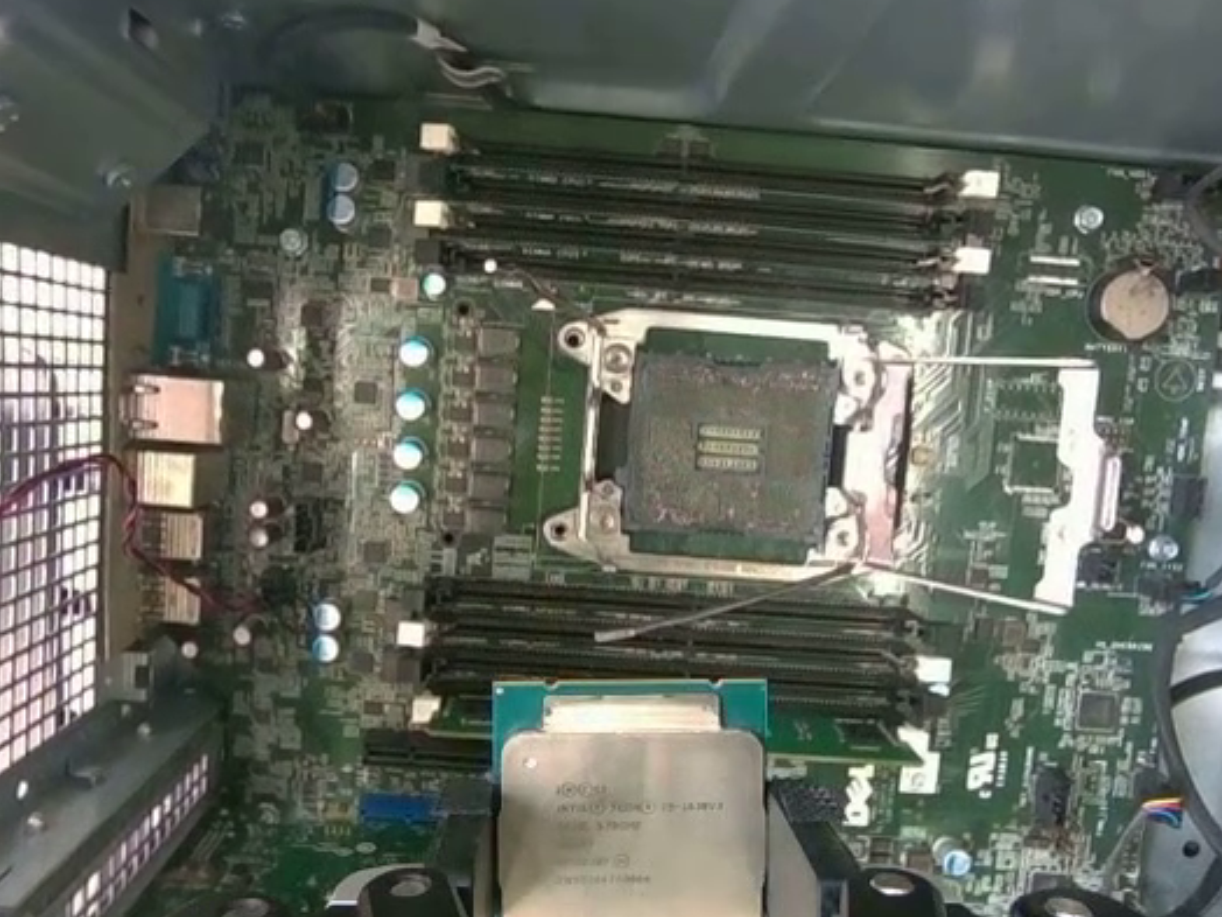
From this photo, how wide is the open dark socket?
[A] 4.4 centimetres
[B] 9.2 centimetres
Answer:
B
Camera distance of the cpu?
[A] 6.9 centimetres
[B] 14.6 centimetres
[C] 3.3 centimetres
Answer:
B
